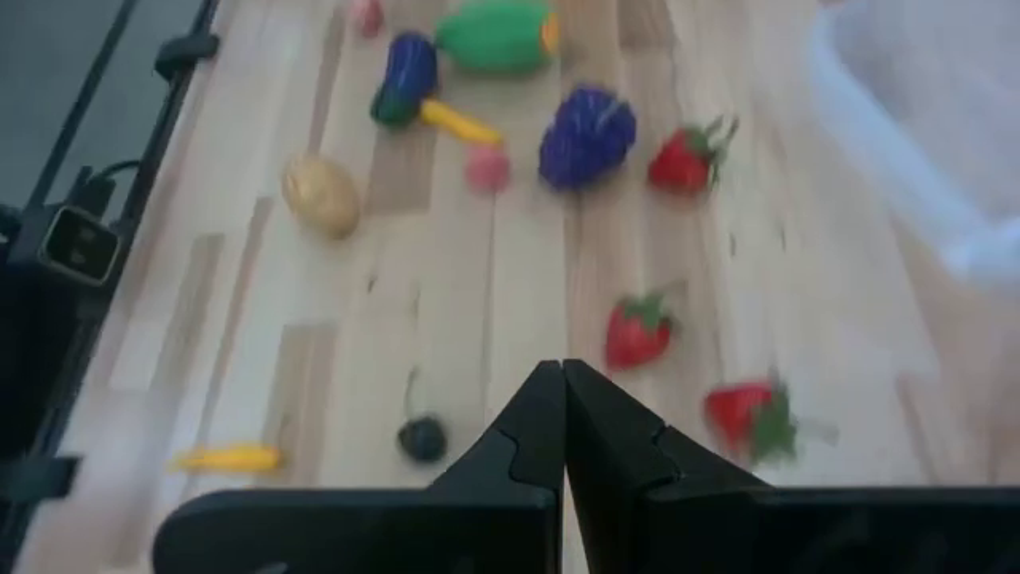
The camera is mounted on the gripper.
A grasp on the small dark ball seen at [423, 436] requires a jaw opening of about 1 inch.
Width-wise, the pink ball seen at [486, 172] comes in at 1 inch.
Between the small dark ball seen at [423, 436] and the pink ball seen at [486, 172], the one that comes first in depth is the small dark ball.
